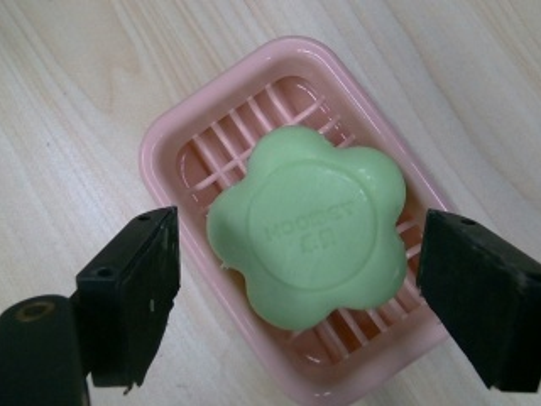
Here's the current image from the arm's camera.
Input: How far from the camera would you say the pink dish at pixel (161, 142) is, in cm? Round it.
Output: 13
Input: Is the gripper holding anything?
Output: No, its jaws are open
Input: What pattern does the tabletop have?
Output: Pale wood grain
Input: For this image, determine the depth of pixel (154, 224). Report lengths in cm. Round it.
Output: 8
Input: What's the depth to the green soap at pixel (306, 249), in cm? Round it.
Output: 11
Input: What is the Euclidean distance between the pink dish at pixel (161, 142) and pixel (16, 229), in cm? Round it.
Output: 9
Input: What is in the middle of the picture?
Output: It is a green, flower-shaped bar of soap.
